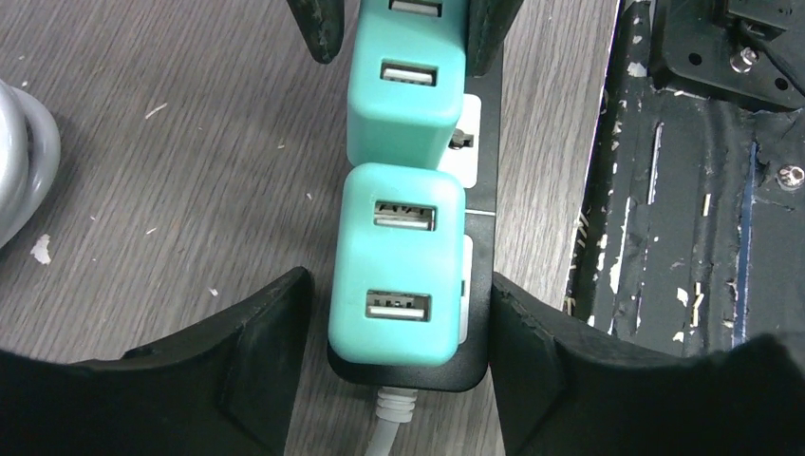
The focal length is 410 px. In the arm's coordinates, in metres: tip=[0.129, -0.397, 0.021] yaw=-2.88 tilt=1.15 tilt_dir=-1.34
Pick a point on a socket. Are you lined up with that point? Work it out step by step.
Socket: pixel (479, 313)
Spot straight below the gripper: (395, 279)
Gap right in the picture ≈ 0.024 m
Gap up in the picture ≈ -0.015 m
Picture right, in the arm's axes = (cos(yaw), sin(yaw)) = (cos(-2.88), sin(-2.88)) = (-0.966, -0.259)
Picture up, in the arm's axes = (-sin(yaw), cos(yaw)) = (0.259, -0.966)
Move = gap right × picture right + gap up × picture up = 0.024 × (-0.966, -0.259) + (-0.015) × (0.259, -0.966) = (-0.027, 0.008) m
New position = tip + move = (0.129, -0.397) + (-0.027, 0.008) = (0.102, -0.389) m
Length of the move = √((-0.027)² + 0.008²) = 0.028 m
Lined up (within 0.02 m)? 0.028 ≥ 0.02, so no
